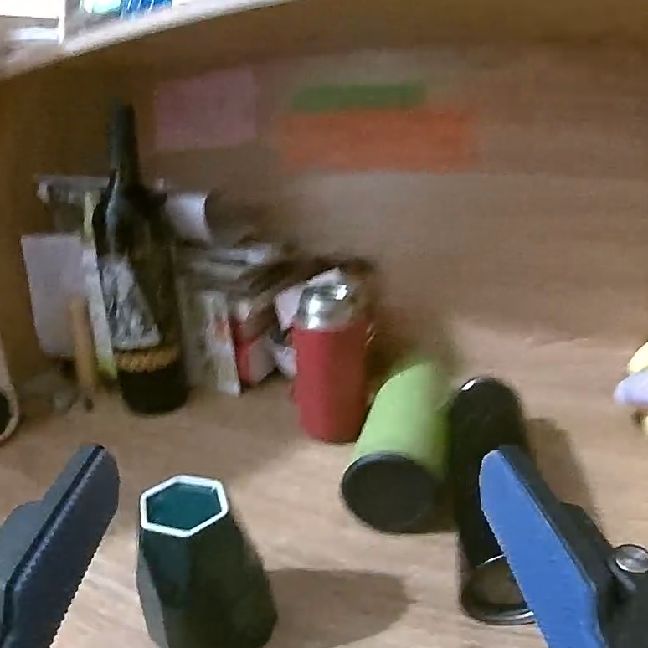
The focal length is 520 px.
Of the black bottle at (131, 235) and the black cup at (206, 598), is the black bottle at (131, 235) the one that isn't nearer the camera? Return JSON. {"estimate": "yes"}
Excluding the object nearer the left edge of the view, which one remains, the black bottle at (131, 235) or the green cup at (392, 485)? Return JSON. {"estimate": "the green cup"}
Which way should the black cup at (206, 598) slide to get closer to the centre of the photo, left or right? Return JSON. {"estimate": "right"}
Moving from the green cup at (392, 485) to the black bottle at (131, 235), does the horizontal pixel coordinate increase? Return JSON. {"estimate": "no"}
If a torch held at the camera lights two identical objects, which ends up lit more strongly, the black cup at (206, 598) or the black bottle at (131, 235)? Return JSON. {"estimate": "the black cup"}
Suppose the image is a map with north at the top. Is the black cup at (206, 598) north of the black bottle at (131, 235)? Return JSON. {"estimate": "no"}
